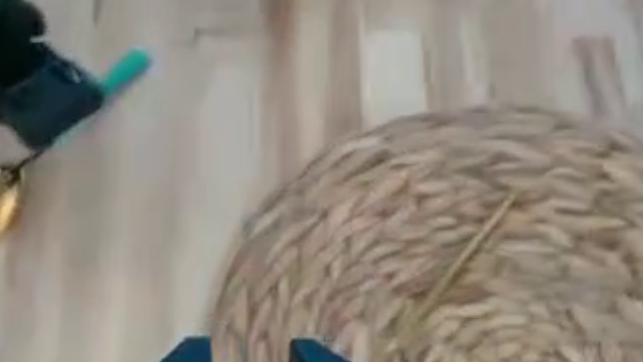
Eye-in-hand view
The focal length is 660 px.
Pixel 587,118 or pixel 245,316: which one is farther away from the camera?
pixel 587,118
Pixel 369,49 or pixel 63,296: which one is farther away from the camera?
pixel 369,49
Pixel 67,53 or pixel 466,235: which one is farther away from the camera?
pixel 67,53
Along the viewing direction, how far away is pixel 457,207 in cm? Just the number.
46.1
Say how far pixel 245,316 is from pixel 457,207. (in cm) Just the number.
15.9
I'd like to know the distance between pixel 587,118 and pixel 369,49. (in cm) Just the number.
16.1
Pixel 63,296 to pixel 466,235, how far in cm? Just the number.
28.0
